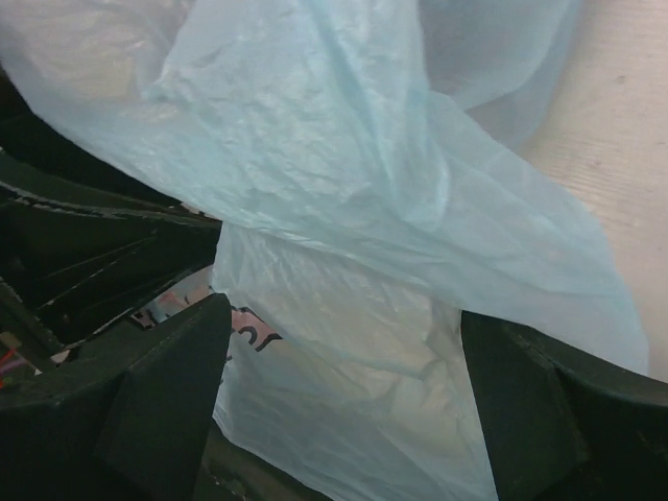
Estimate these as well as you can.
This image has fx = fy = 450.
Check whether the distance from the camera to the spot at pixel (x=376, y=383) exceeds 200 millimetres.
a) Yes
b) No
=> b) No
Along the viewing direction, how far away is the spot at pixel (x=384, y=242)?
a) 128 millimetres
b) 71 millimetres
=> a) 128 millimetres
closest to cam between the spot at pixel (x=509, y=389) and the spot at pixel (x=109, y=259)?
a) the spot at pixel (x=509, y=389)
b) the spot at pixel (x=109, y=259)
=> a) the spot at pixel (x=509, y=389)
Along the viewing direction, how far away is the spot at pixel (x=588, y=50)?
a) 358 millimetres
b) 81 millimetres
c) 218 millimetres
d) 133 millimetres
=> c) 218 millimetres
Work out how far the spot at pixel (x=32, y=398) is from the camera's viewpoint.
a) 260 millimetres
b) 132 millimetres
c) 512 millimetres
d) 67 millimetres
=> d) 67 millimetres
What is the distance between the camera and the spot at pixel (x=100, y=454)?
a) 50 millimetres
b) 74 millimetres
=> b) 74 millimetres
